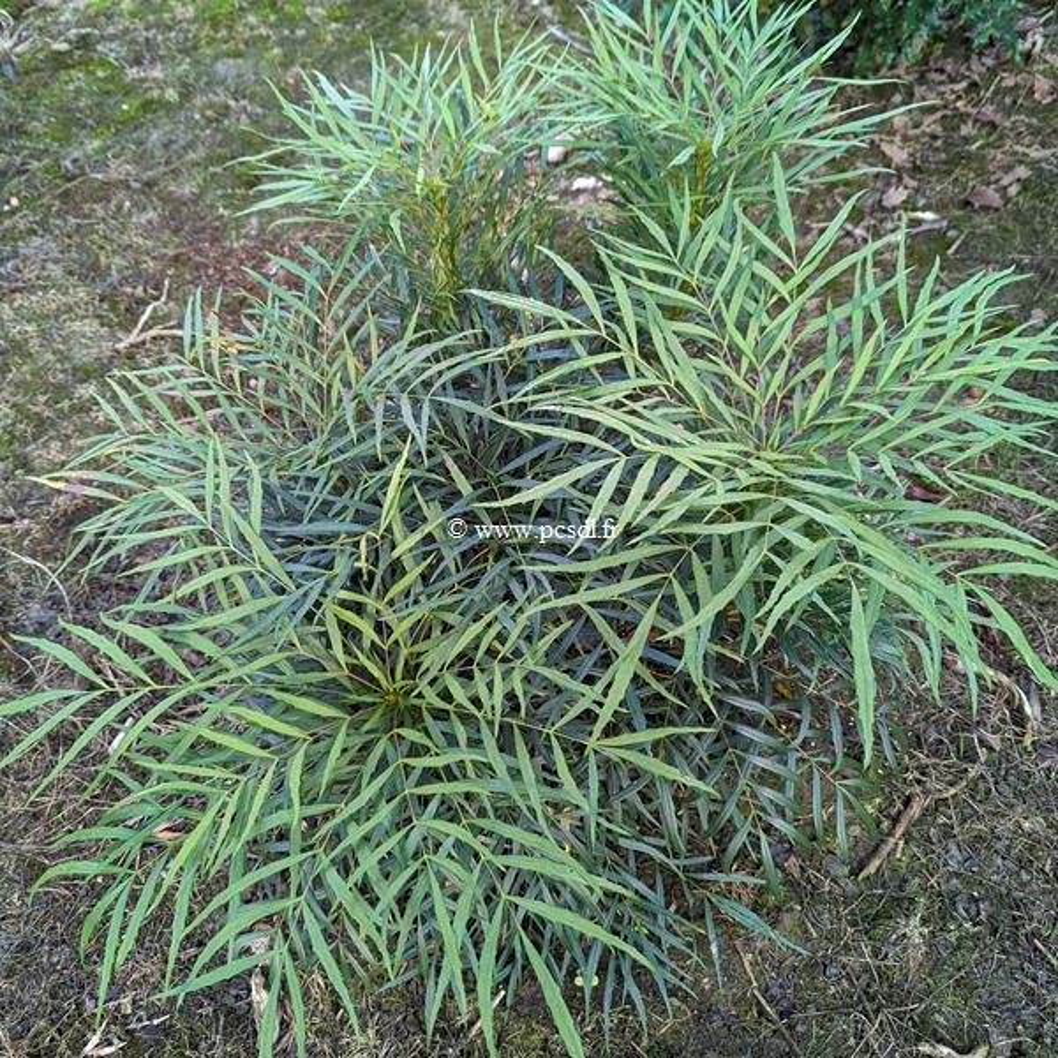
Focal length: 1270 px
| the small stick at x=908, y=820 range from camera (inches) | 42 |
